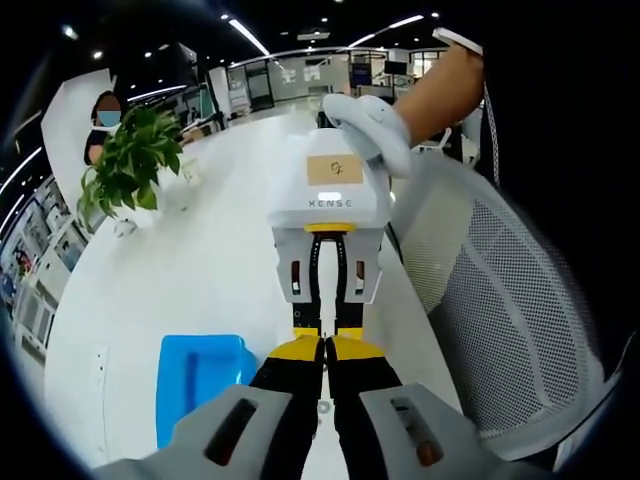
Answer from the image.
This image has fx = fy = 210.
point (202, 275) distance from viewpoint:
32.8 centimeters
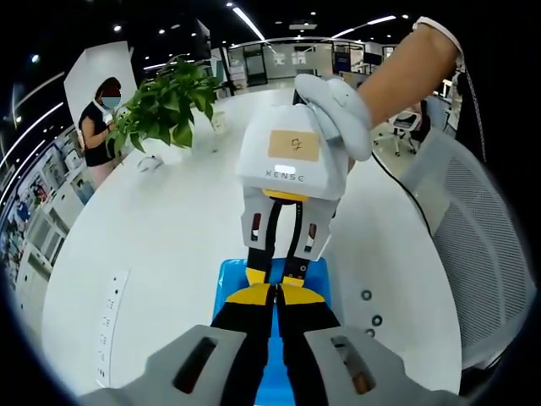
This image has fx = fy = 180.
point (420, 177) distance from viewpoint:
29.1 centimeters
